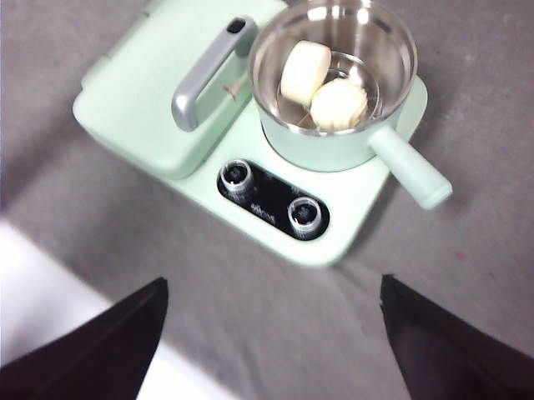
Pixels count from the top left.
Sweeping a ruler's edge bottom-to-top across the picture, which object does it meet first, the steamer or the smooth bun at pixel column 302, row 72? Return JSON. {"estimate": "the steamer"}
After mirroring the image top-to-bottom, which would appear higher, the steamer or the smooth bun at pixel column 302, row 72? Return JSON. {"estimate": "the steamer"}
